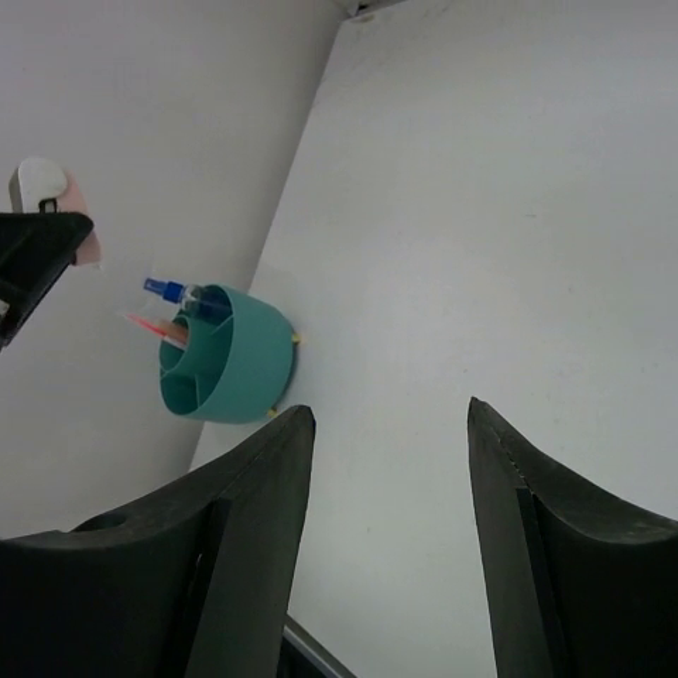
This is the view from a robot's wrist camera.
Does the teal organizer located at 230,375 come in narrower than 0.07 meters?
no
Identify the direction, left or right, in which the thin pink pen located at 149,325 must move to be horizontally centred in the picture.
right
